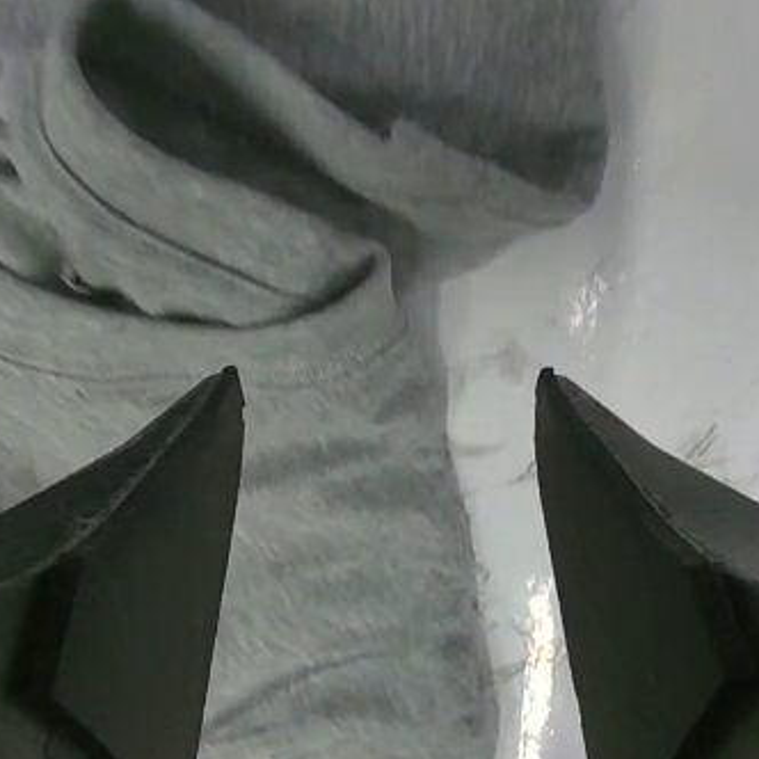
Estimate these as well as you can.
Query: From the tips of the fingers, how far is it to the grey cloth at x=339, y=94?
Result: Around 6.7 centimeters, I'd say.
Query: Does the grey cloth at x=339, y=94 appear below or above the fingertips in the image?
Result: In the image, the grey cloth at x=339, y=94 is above the fingertips.
